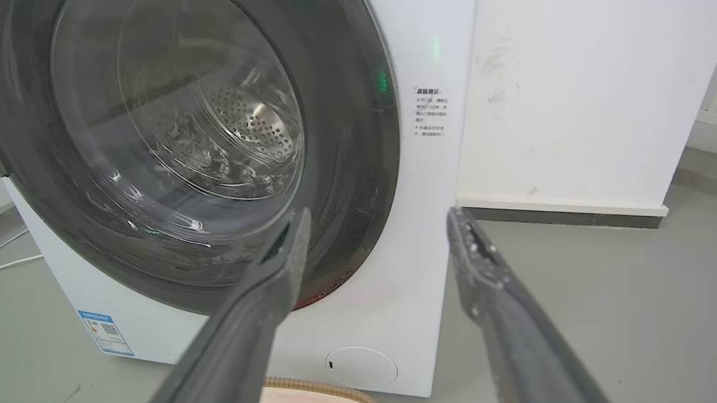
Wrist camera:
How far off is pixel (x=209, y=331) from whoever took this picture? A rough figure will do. ~74 mm
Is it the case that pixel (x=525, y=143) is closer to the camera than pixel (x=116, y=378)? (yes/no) no
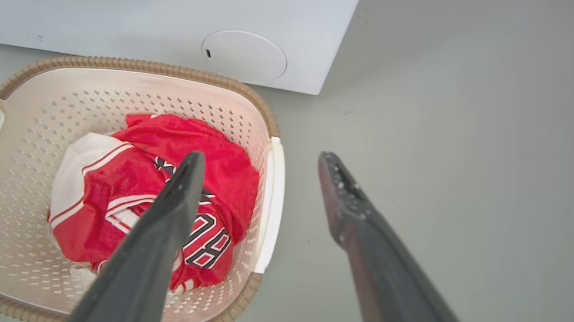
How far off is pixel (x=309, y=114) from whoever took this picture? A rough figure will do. ~438 mm
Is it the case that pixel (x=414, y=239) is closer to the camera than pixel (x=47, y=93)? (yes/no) no
